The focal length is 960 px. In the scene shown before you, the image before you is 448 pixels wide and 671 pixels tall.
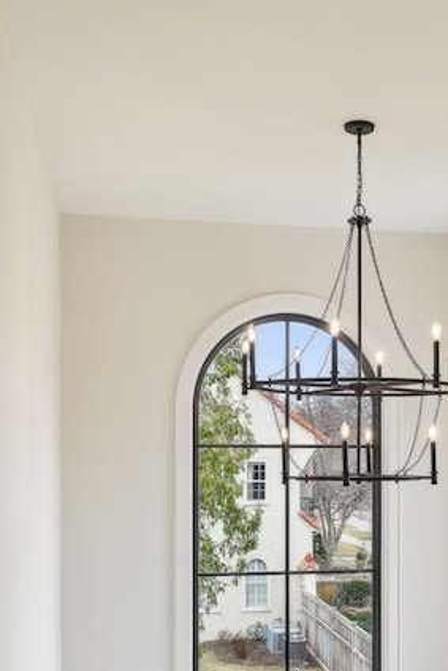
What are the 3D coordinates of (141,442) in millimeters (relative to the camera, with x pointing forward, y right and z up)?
(4561, -386, -511)

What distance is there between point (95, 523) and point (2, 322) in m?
2.01

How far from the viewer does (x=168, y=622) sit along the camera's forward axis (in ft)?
14.6

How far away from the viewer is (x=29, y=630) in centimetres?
312

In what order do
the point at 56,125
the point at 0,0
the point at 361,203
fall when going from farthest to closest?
1. the point at 361,203
2. the point at 56,125
3. the point at 0,0

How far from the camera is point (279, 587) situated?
181 inches

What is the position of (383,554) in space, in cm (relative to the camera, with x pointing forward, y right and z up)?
(464, 79, -109)

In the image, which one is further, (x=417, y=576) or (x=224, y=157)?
(x=417, y=576)

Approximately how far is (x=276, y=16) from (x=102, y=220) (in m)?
2.14

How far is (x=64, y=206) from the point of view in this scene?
14.9 ft

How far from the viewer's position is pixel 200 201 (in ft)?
14.4

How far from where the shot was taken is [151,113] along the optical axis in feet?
11.1

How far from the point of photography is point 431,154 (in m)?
3.67

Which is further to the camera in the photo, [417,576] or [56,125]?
[417,576]

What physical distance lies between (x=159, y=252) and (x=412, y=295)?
1.26 metres

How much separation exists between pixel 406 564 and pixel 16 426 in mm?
2457

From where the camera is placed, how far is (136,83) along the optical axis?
312cm

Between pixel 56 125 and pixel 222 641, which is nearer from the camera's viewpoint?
pixel 56 125

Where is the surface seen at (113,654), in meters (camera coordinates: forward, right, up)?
(4.41, -0.53, -1.50)

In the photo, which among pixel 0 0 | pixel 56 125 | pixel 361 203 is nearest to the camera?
pixel 0 0

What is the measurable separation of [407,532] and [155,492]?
4.16ft

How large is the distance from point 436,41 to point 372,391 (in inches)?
39.5

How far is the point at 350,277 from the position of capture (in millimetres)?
4814
